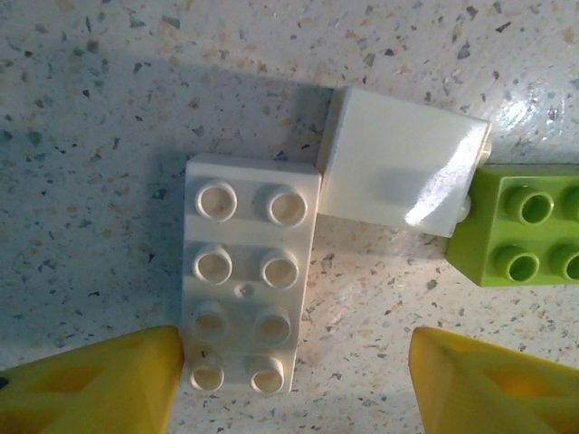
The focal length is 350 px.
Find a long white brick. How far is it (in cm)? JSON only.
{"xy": [249, 270], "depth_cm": 8.8}
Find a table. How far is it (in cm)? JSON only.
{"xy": [109, 108], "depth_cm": 9.3}
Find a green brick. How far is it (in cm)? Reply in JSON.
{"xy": [525, 235], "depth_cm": 9.2}
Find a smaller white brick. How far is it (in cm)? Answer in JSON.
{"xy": [398, 167], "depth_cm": 8.8}
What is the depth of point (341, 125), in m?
0.084
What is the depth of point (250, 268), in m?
0.088
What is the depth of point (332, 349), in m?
0.120
